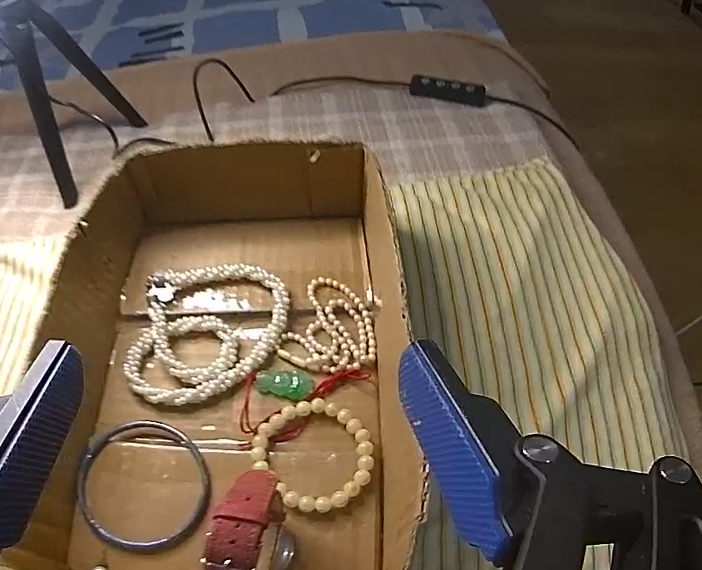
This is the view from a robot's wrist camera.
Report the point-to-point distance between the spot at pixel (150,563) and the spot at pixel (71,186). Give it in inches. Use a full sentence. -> The Euclidean distance from the spot at pixel (150,563) to the spot at pixel (71,186) measures 12.2 inches.
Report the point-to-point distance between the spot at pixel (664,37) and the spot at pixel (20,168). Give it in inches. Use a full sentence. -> The Euclidean distance from the spot at pixel (664,37) to the spot at pixel (20,168) measures 65.5 inches.
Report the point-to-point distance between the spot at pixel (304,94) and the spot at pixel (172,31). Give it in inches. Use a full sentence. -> The Euclidean distance from the spot at pixel (304,94) to the spot at pixel (172,31) measures 11.1 inches.
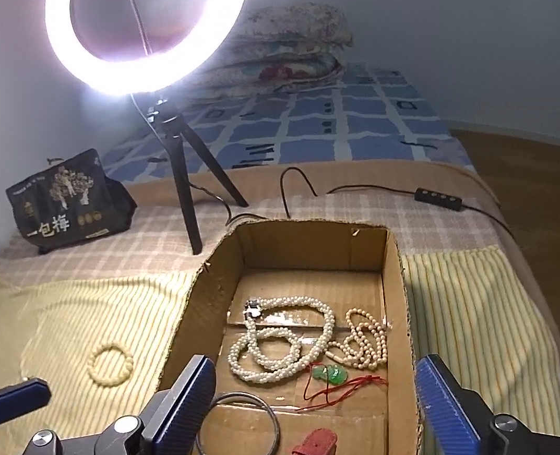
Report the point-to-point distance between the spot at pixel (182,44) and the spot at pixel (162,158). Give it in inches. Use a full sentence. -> The Euclidean distance from the spot at pixel (182,44) to the spot at pixel (162,158) measures 18.3 inches.
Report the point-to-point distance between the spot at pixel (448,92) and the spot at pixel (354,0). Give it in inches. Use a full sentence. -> The Euclidean distance from the spot at pixel (448,92) to the spot at pixel (354,0) measures 25.9 inches.
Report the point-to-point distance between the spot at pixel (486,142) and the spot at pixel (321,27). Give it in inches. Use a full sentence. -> The Euclidean distance from the spot at pixel (486,142) to the spot at pixel (321,27) measures 40.8 inches.
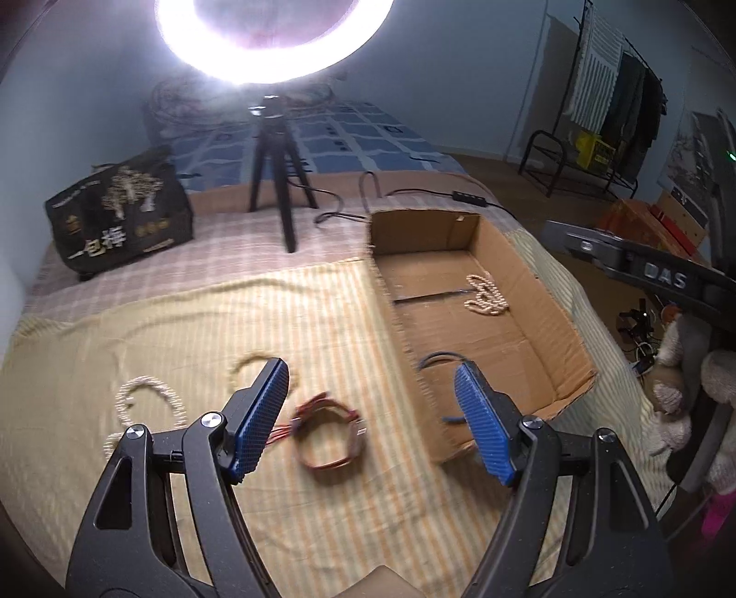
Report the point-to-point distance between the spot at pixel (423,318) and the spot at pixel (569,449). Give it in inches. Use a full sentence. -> The Euclidean distance from the spot at pixel (423,318) to the spot at pixel (569,449) measures 9.3 inches.
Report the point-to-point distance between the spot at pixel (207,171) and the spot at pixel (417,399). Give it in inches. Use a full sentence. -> The Euclidean distance from the spot at pixel (207,171) to the spot at pixel (417,399) measures 25.2 inches.
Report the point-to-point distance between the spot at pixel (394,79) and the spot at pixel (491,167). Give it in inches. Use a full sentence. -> The Euclidean distance from the spot at pixel (394,79) to the spot at pixel (491,167) measures 34.3 inches.
